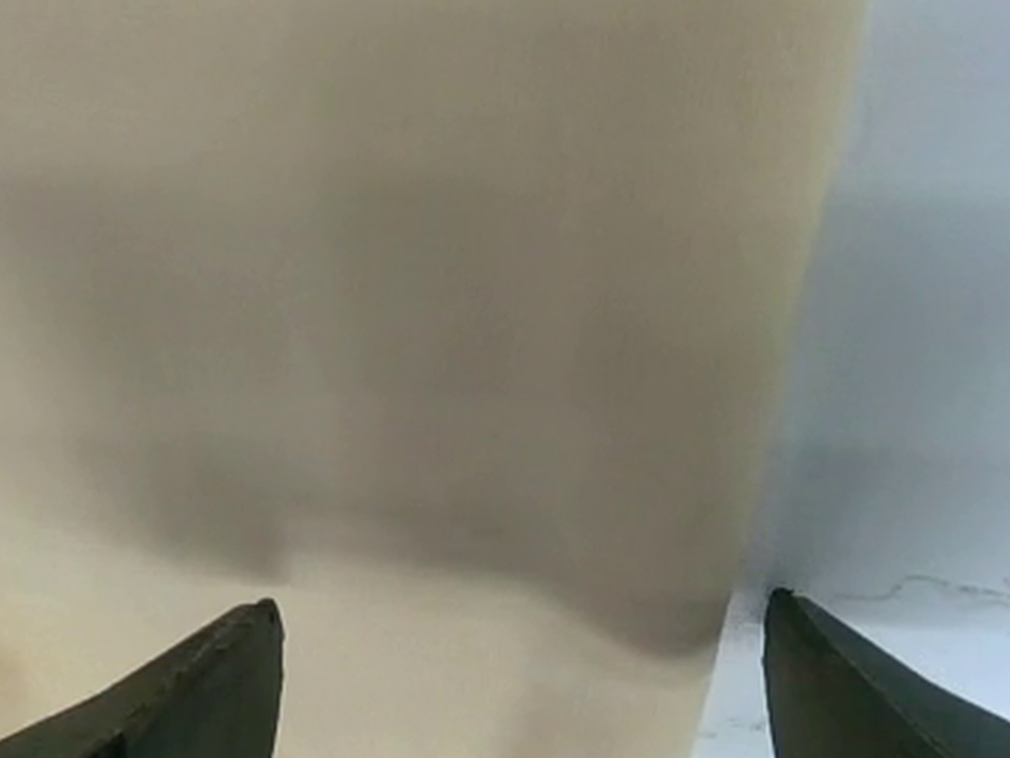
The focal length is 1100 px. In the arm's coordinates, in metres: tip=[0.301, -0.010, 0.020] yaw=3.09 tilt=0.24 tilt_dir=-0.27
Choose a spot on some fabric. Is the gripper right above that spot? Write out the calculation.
Fabric: at (163, 216)
Where the gripper would land: (529, 586)
Error right in the picture ≈ -0.042 m
Error up in the picture ≈ 0.053 m
Picture right, in the arm's axes = (cos(yaw), sin(yaw)) = (cos(3.09), sin(3.09)) = (-0.999, 0.052)
Picture up, in the arm's axes = (-sin(yaw), cos(yaw)) = (-0.052, -0.999)
Move = error right × picture right + error up × picture up = -0.042 × (-0.999, 0.052) + 0.053 × (-0.052, -0.999) = (0.039, -0.055) m
New position = tip + move = (0.301, -0.010) + (0.039, -0.055) = (0.340, -0.065) m
Distance to move = √(0.039² + (-0.055)²) = 0.067 m
Lined up (within 0.02 m)? 0.067 ≥ 0.02, so no
